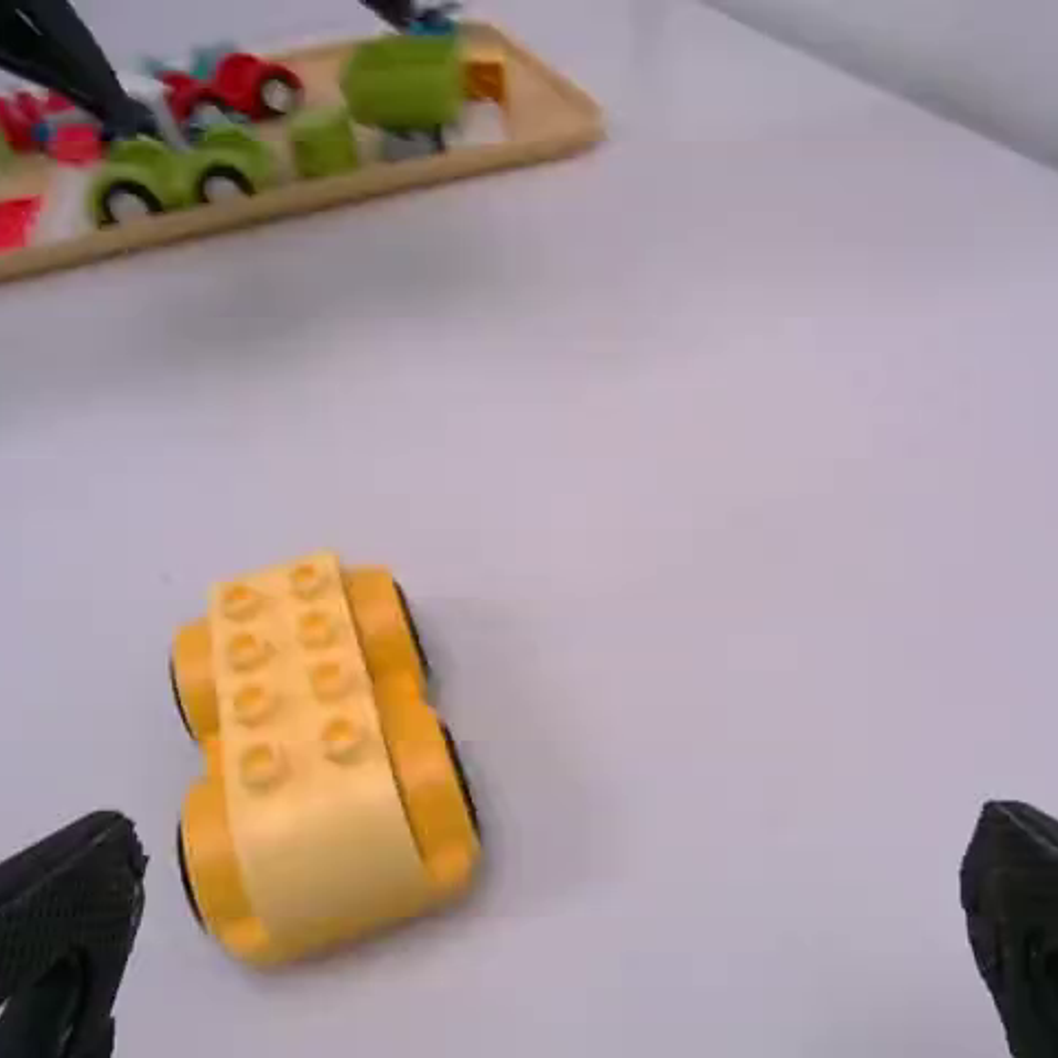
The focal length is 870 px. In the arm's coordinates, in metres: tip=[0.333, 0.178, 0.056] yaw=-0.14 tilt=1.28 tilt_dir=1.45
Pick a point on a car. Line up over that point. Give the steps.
Car: pixel (320, 752)
Spot straight below the gripper: below the image
Offset right in the image: about -0.053 m
Offset up in the image: about 0.054 m
Image right, in the arm's axes = (cos(yaw), sin(yaw)) = (cos(-0.14), sin(-0.14)) = (0.990, -0.140)
Image up, in the arm's axes = (-sin(yaw), cos(yaw)) = (0.140, 0.990)
Move = offset right * image right + offset up * image up = -0.053 * (0.990, -0.140) + 0.054 * (0.140, 0.990) = (-0.045, 0.061) m
Goal = tip + move = (0.333, 0.178) + (-0.045, 0.061) = (0.288, 0.239) m
Length of the move = sqrt((-0.045)^2 + 0.061^2) = 0.076 m
Already lined up (within 0.02 m)? 0.076 >= 0.02, so no
